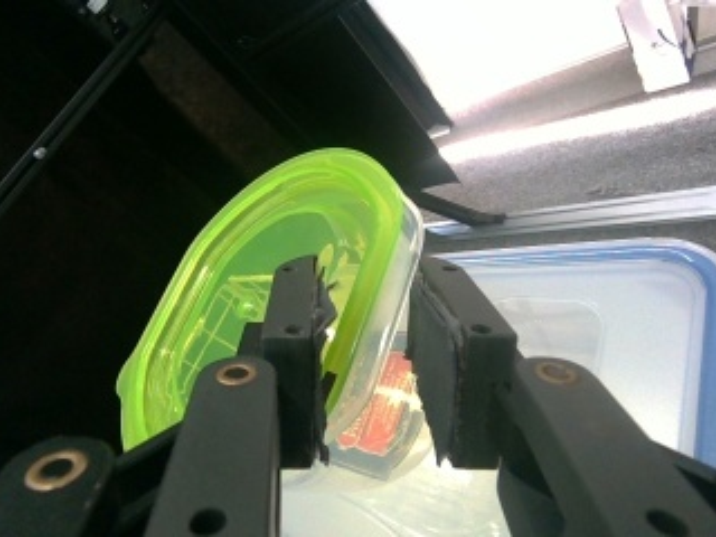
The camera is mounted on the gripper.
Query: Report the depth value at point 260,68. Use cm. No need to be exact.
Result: 133
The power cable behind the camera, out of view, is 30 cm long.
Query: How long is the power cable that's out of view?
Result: 30 cm
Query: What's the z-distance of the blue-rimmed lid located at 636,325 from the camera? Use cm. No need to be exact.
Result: 14
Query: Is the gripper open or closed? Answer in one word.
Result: Open
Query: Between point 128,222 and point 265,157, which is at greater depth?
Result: point 265,157
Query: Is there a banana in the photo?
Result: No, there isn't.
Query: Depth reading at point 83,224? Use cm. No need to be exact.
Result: 106
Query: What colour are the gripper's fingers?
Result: The gripper's fingers are black.
